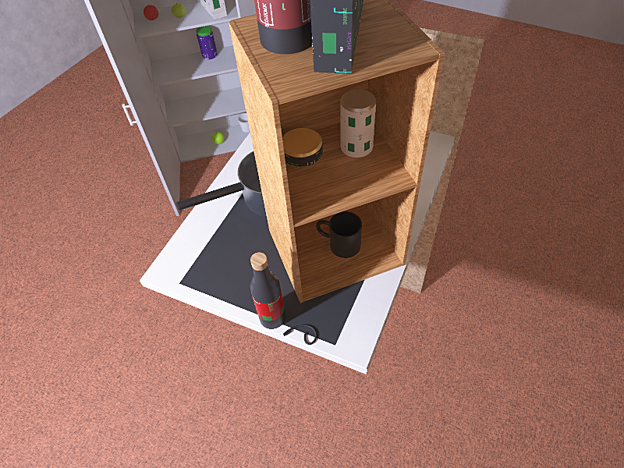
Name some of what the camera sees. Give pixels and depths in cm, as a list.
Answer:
- bottle (267, 293): 96.1 cm
- can (357, 122): 90.6 cm

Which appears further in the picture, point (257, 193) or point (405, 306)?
point (405, 306)

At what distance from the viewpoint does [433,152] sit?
138.3 centimetres

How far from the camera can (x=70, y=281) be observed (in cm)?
225.1

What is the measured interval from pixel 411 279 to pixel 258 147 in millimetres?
1301

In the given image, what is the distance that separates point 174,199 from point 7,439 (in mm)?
1195

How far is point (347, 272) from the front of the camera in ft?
3.759

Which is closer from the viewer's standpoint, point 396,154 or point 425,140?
point 425,140

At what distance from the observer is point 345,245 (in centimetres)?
112.9

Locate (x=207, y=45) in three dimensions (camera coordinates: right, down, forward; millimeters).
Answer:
(-496, -898, 2327)

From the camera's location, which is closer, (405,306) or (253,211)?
(253,211)

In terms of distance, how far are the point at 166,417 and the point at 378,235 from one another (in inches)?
46.90

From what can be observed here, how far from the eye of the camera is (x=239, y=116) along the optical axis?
2.763 meters

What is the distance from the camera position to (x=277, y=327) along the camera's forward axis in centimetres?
107.5

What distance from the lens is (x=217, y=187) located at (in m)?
1.343

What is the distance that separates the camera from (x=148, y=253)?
7.631 ft

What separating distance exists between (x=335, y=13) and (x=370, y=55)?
0.363 feet

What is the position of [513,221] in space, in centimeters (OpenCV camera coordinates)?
(96.4, -5.8, 233.3)
